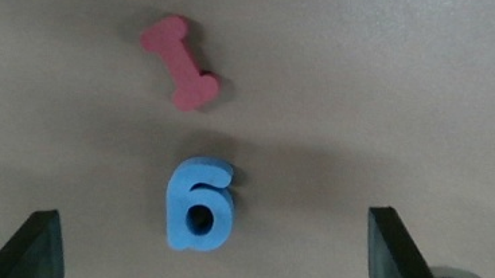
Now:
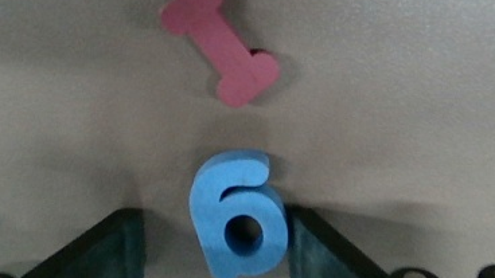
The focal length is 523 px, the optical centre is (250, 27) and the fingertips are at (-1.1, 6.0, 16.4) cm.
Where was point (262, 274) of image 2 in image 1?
[206, 251]
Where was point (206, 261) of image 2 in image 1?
[167, 231]
